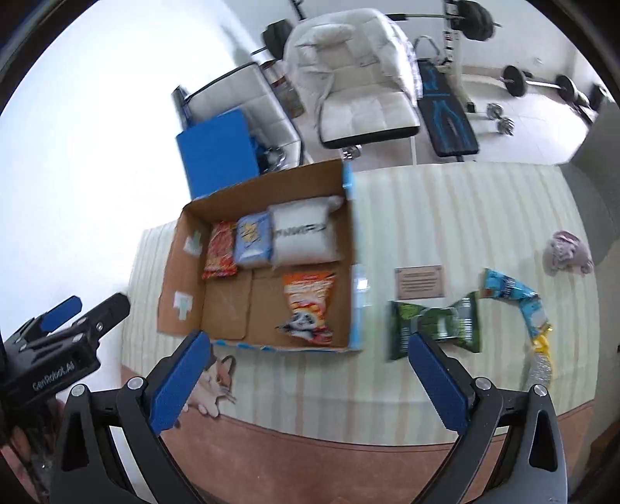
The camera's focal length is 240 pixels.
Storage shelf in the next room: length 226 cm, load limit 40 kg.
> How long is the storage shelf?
The storage shelf is 226 cm long.
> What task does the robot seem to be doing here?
Packing snacks into a box
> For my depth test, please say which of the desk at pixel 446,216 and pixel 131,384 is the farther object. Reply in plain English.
The desk at pixel 446,216 is the farther one.
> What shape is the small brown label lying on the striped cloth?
It's a flat rectangle.
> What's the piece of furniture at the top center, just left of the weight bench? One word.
Chair
